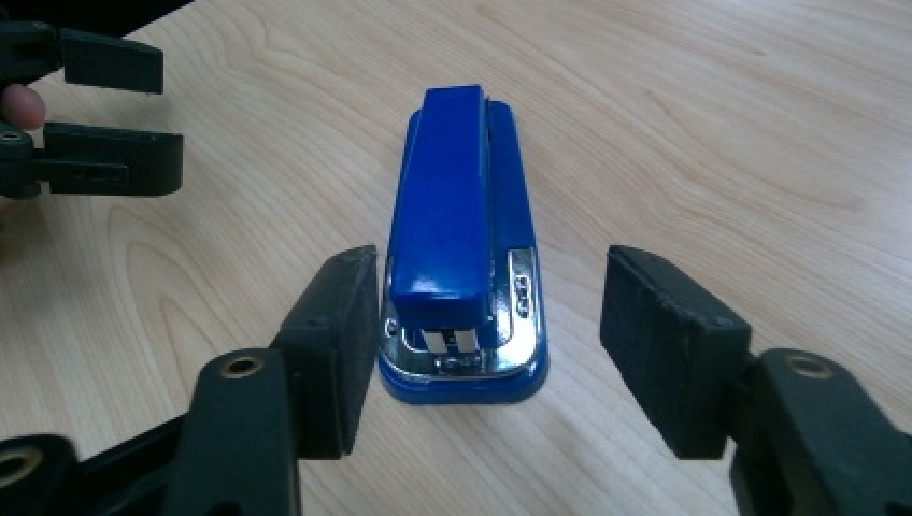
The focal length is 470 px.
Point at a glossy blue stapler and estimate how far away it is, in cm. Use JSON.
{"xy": [463, 349], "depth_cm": 14.4}
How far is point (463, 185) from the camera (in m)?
0.13
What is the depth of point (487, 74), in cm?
24.1
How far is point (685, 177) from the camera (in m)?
0.19
